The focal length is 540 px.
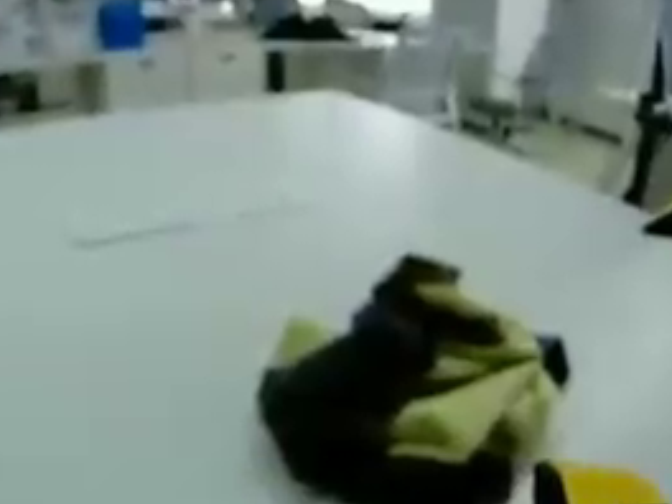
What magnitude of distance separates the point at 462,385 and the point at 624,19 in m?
4.715

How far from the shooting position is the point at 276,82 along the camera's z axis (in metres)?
3.711

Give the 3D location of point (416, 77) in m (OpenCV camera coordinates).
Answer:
(0.419, -0.852, 2.569)

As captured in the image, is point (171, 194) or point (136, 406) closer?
point (136, 406)

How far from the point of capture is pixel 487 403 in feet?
0.929

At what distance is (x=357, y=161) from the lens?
810mm

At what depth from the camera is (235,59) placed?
7.963 ft

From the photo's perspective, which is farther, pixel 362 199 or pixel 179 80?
pixel 179 80

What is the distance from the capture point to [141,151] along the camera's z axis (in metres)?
0.801

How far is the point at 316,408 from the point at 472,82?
3500mm

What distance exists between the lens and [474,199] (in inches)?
27.76

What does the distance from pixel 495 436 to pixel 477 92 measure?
3540mm

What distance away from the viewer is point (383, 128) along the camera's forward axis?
1017 millimetres

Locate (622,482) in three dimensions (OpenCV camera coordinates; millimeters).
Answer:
(62, 47, 94)

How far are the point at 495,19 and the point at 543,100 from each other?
2.623ft

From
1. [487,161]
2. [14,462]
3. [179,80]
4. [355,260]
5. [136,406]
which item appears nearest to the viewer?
[14,462]

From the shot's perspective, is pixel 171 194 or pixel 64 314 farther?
pixel 171 194

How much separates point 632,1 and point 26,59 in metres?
4.436

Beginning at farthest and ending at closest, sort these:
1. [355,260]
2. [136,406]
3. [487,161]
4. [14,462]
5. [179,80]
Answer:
[179,80], [487,161], [355,260], [136,406], [14,462]

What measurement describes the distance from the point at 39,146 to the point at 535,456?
0.858m

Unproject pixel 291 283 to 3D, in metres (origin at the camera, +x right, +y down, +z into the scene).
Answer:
(-0.039, 0.028, 0.475)

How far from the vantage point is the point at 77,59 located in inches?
79.42

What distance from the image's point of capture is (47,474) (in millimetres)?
255
